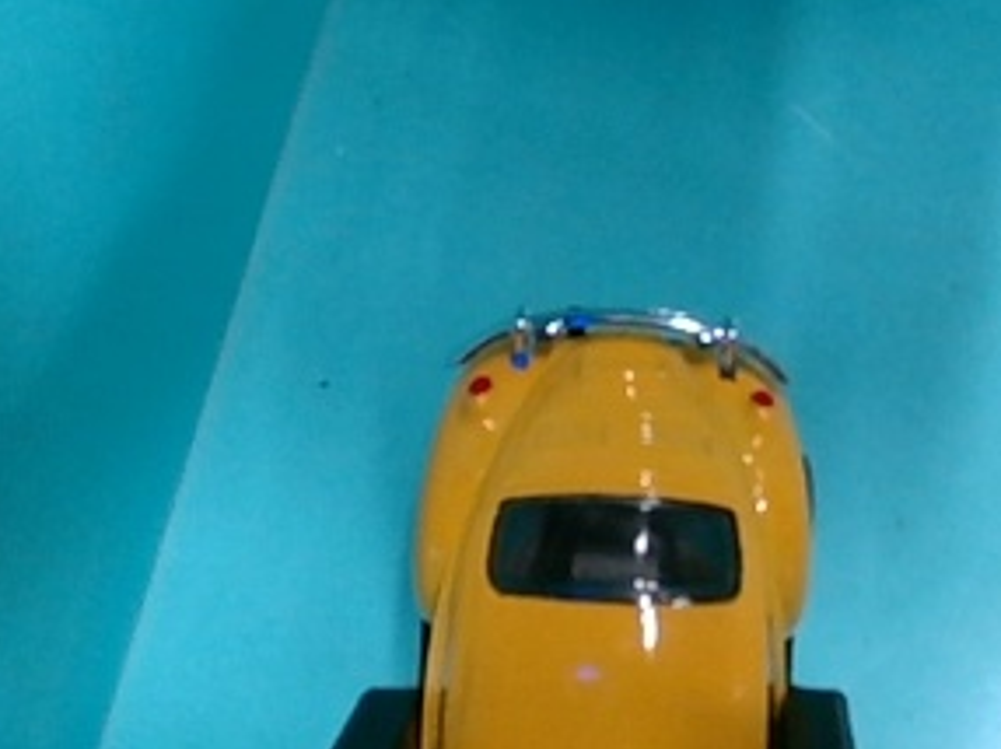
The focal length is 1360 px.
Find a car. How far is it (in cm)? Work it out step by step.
Pixel: (614, 516)
Edges: (423, 705), (776, 724)
Apparent span = √((776 − 423)² + (724 − 705)²) = 354 px
True span ≈ 3.7 cm
Distance from the camera = focal length × true span / apparent span = 1360 × 3.7 / 354 = 14.2 cm
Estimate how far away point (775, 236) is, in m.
0.195
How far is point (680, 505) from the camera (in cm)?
14.5
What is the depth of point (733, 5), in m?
0.195
